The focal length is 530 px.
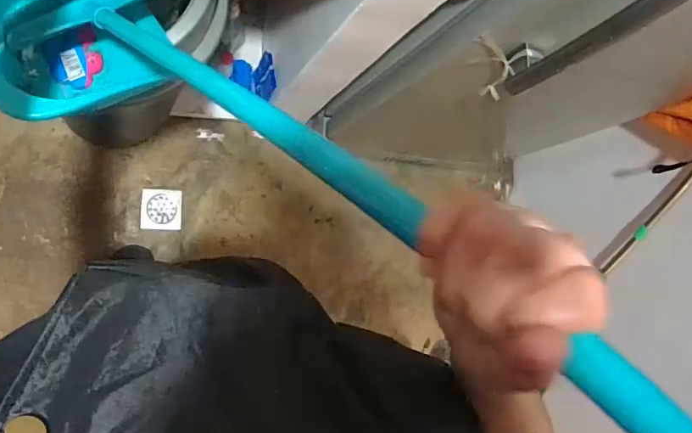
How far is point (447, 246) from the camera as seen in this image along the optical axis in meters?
0.194

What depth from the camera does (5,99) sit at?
0.460 meters

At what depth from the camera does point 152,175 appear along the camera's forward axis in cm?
121.1

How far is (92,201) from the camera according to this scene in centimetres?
114.2
